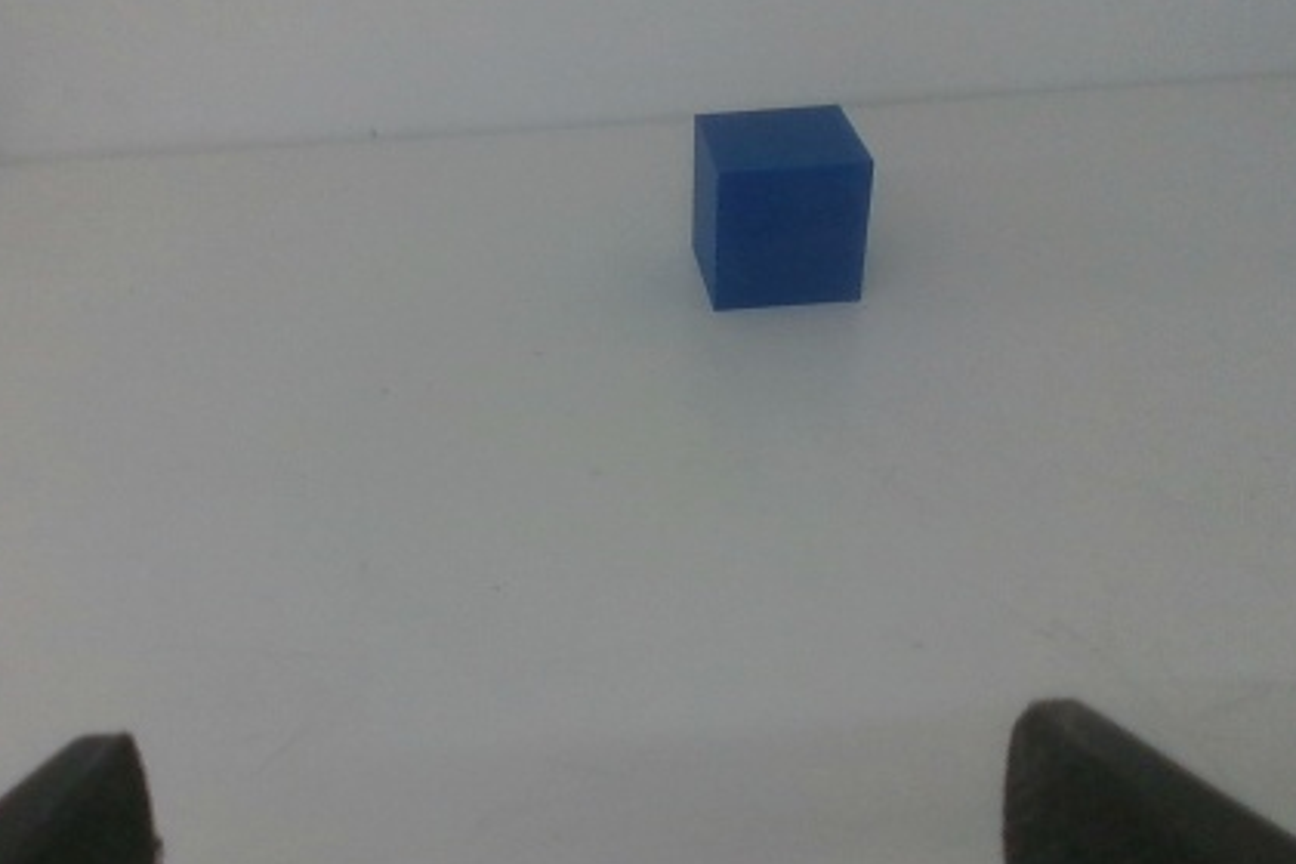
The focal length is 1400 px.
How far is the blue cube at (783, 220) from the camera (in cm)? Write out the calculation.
Physical span ≈ 6.5 cm
Edge pixels: (777, 109), (789, 303)
Span in the image = sqrt((789 - 777)^2 + (303 - 109)^2) = 194 px
Distance from the camera = focal length * physical span / span in the image = 1400 * 6.5 / 194 = 46.9 cm
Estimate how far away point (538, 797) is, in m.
0.30
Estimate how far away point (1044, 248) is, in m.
0.50
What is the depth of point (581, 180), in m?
0.57
